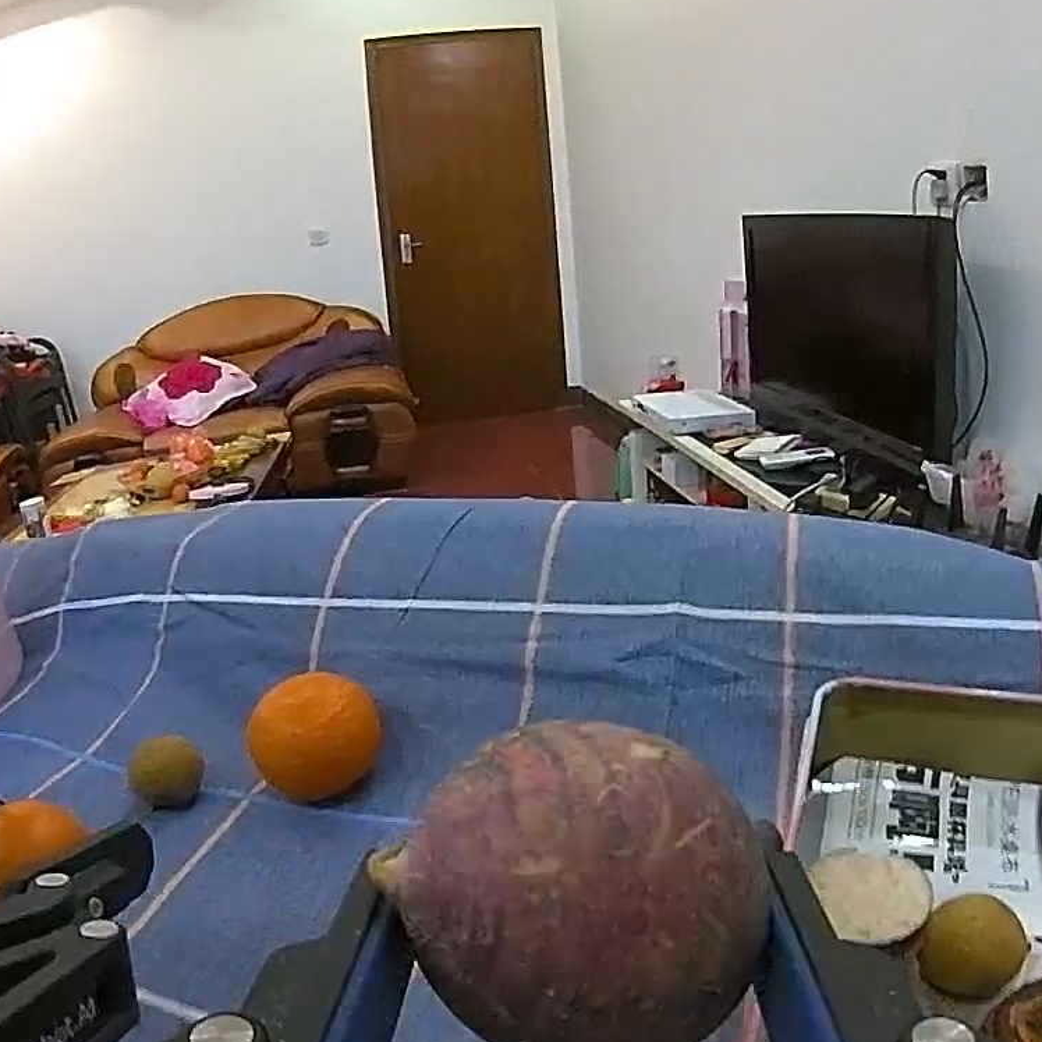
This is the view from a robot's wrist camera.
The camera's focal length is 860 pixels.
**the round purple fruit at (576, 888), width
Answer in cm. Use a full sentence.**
The physical width of the round purple fruit at (576, 888) comes out to 4.2 centimeters.

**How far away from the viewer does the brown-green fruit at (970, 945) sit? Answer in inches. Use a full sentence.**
The brown-green fruit at (970, 945) has a depth from the camera of 7.0 inches.

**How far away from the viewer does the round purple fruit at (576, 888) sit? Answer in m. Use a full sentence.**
The round purple fruit at (576, 888) is at a depth of 0.090 meters.

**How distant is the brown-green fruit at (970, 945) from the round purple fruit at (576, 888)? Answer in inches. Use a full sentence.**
The round purple fruit at (576, 888) and the brown-green fruit at (970, 945) are 5.3 inches apart.

